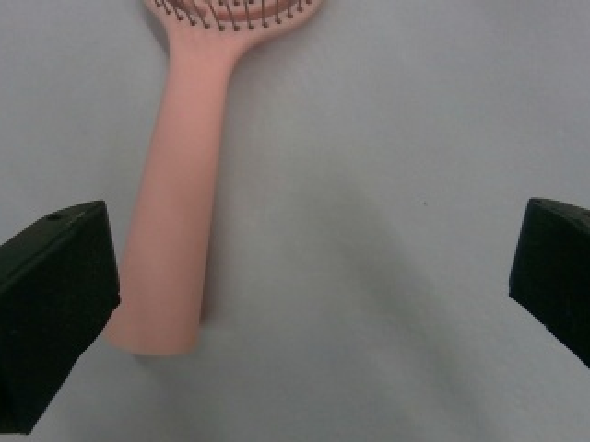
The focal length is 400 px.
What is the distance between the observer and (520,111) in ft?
0.507

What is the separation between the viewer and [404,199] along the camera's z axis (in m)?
0.153

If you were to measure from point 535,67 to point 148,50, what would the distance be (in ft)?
0.487

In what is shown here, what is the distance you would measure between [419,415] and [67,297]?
0.441 ft

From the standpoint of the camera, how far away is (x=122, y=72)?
0.151 meters

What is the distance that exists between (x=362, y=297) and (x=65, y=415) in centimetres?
12.1

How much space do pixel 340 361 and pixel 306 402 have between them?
0.020 meters

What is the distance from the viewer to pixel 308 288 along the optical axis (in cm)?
15.2

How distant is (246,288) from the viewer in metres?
0.151

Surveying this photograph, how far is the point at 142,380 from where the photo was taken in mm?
149

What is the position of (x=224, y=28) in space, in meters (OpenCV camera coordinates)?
(-0.023, -0.063, 0.131)

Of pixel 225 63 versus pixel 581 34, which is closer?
pixel 225 63

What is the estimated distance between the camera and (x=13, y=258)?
0.063 m

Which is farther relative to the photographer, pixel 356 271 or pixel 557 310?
pixel 356 271

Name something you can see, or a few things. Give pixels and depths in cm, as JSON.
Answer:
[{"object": "pink hairbrush", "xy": [170, 201], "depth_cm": 12.7}]

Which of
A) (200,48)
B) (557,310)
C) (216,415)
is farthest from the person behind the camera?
(216,415)

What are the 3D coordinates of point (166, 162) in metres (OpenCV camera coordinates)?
(-0.041, -0.019, 0.127)

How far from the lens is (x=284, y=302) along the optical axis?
152 mm
